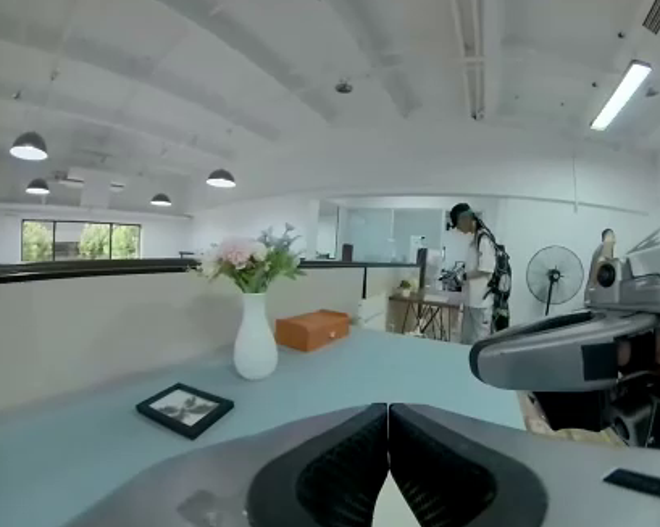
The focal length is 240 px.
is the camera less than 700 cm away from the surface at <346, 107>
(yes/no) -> Yes
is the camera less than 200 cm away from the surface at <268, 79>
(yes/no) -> No
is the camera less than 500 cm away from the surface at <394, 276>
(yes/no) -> Yes
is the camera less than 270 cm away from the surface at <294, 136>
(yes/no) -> No
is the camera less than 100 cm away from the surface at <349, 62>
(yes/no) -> No
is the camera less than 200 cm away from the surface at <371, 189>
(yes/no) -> No
